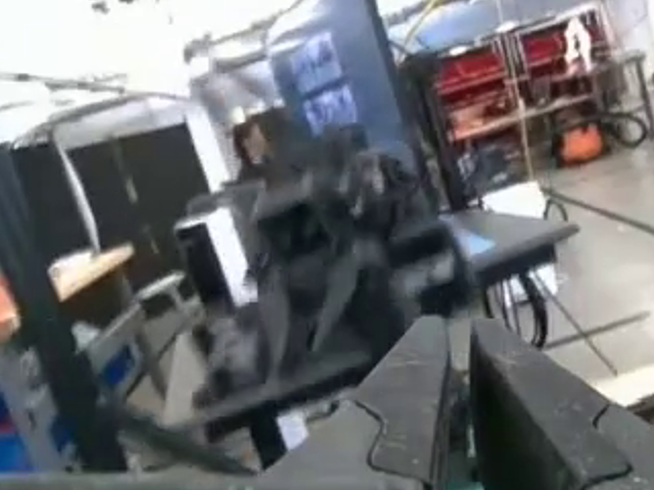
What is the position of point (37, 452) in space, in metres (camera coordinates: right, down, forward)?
(-1.048, 0.757, 2.520)

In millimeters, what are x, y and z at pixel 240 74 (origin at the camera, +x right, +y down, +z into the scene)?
(-610, -1230, 4766)

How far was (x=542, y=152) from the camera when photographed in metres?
5.402

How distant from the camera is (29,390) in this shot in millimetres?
2538

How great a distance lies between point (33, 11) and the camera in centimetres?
455.3

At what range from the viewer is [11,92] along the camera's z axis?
456.3 cm

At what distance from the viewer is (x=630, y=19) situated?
5.026 meters

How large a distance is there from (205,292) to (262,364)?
1.782 m

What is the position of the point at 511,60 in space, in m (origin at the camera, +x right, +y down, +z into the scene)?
(1.519, -1.517, 5.203)

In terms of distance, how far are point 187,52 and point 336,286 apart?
4.596 metres

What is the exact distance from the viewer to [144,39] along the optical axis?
4.659m

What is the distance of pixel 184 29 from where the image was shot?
469.1 centimetres

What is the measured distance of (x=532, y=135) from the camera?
5.375 metres

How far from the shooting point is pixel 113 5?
461.9 centimetres

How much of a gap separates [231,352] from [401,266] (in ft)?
0.441
